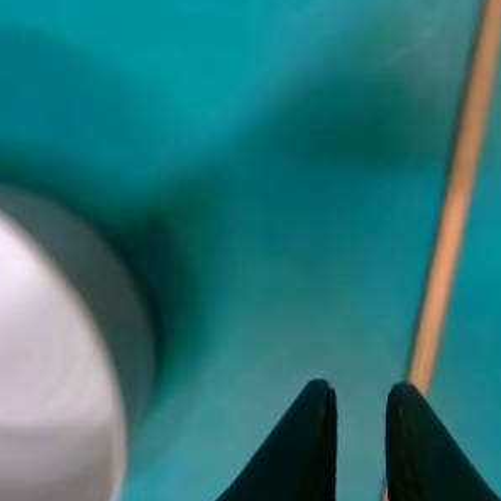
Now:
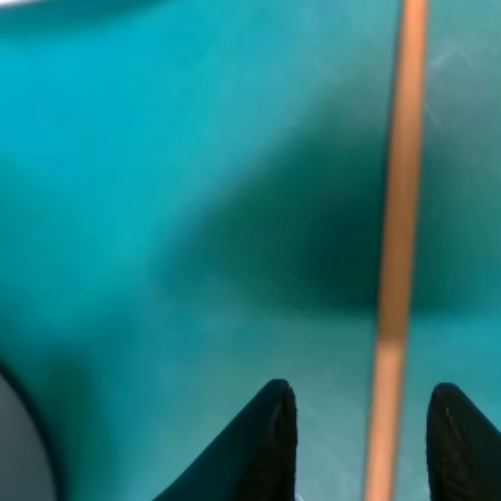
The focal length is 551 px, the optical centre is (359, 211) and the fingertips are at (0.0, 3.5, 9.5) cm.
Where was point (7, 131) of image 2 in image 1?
[122, 41]
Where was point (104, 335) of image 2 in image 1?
[192, 187]
